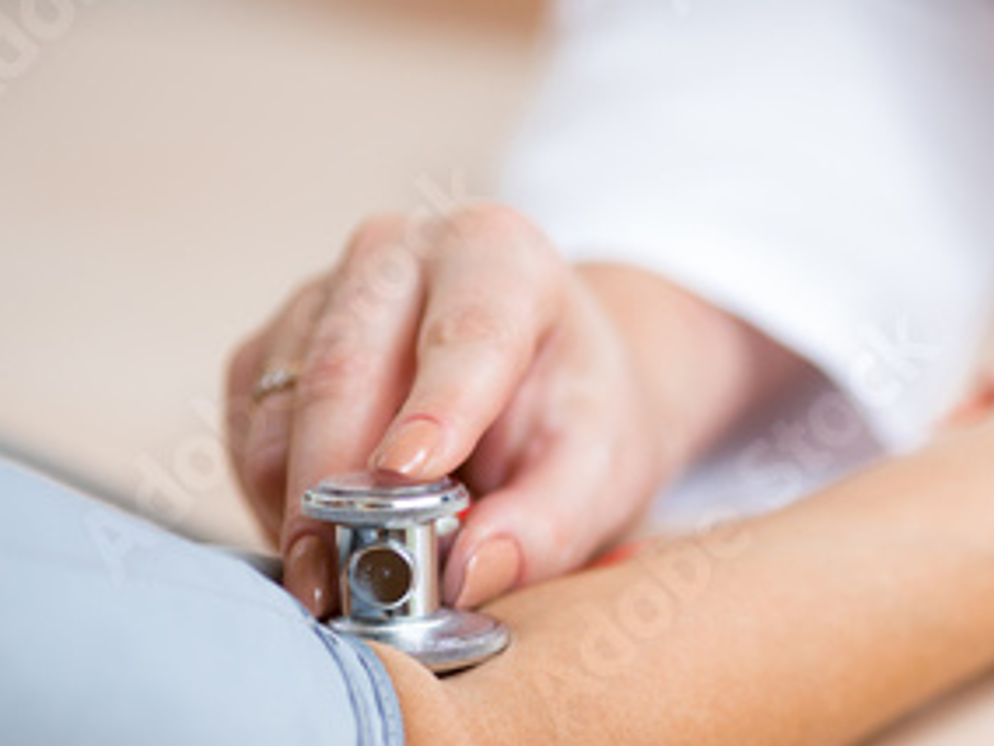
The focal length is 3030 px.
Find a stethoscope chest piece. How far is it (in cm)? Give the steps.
Pixel: (400, 569)
Endpoints: (348, 474), (456, 667)
Apparent size = √((456 − 348)² + (667 − 474)²) = 221 px
Actual size ≈ 4.1 cm
Depth = focal length × actual size / apparent size = 3030 × 4.1 / 221 = 56.2 cm
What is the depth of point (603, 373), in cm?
66.7
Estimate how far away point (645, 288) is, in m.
0.76
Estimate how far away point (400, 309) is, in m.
0.63
